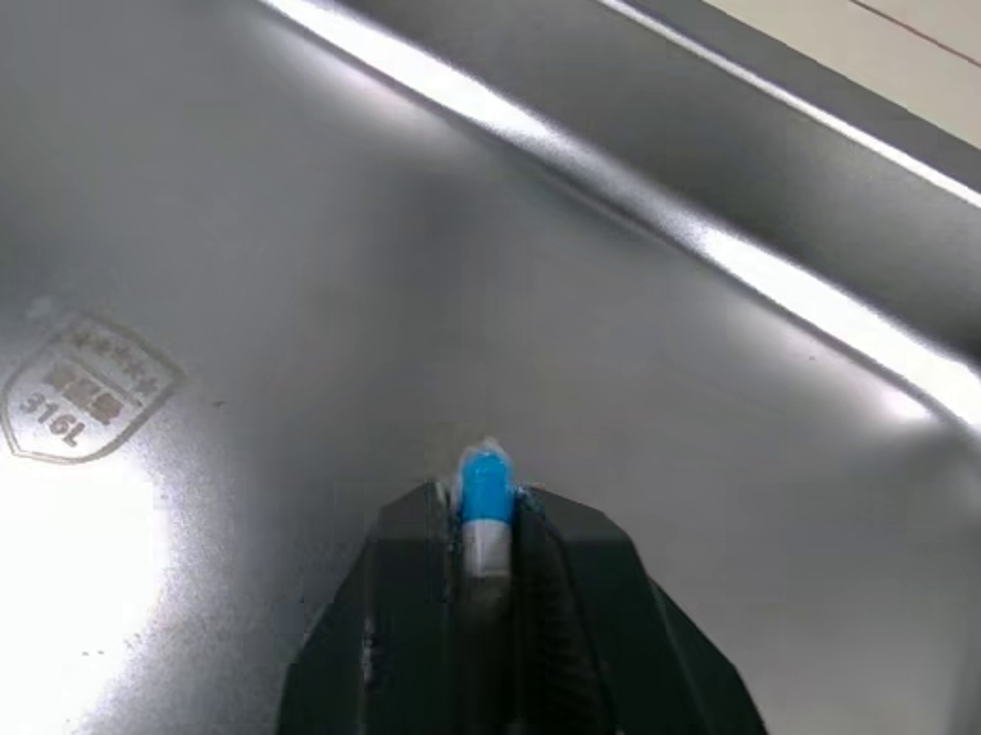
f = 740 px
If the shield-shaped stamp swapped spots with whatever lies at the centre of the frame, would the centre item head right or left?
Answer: Left.
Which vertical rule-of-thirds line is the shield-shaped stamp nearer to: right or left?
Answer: Left.
